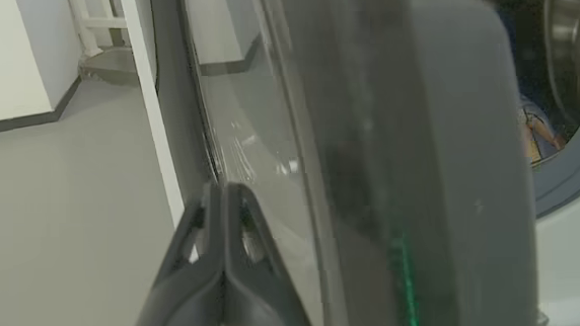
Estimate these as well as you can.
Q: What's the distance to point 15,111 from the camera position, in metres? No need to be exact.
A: 1.43 m
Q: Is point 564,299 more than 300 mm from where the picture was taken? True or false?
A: True
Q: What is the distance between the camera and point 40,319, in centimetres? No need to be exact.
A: 77 cm
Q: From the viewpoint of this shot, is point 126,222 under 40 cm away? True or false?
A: False
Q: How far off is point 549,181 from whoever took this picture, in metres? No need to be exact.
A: 0.36 m
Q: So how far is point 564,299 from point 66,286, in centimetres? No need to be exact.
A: 74 cm
